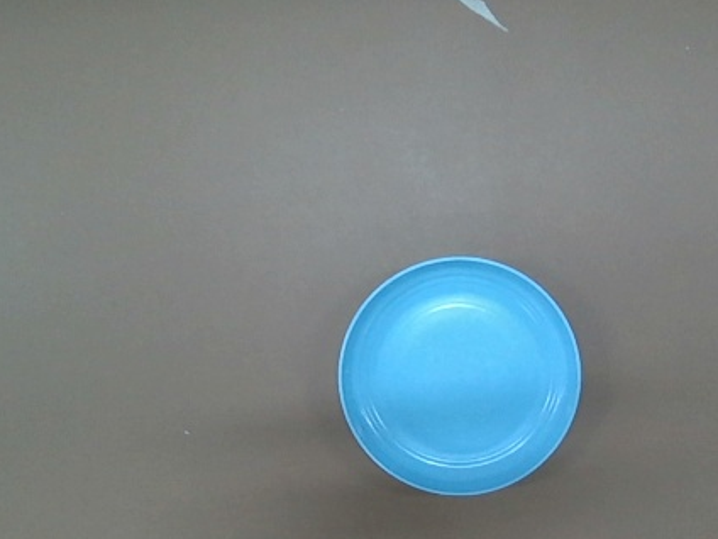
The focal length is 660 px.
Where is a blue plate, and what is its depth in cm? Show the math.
Location: (458, 356)
Endpoints: (339, 376), (579, 376)
Span in pixels = 579 − 339 = 240 px
Real span ≈ 19.8 cm
Distance = focal length × real span ÷ span in pixels = 660 × 19.8 ÷ 240 = 54.5 cm
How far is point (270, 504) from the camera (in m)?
0.575
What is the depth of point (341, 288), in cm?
55.3
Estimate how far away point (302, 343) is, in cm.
55.8
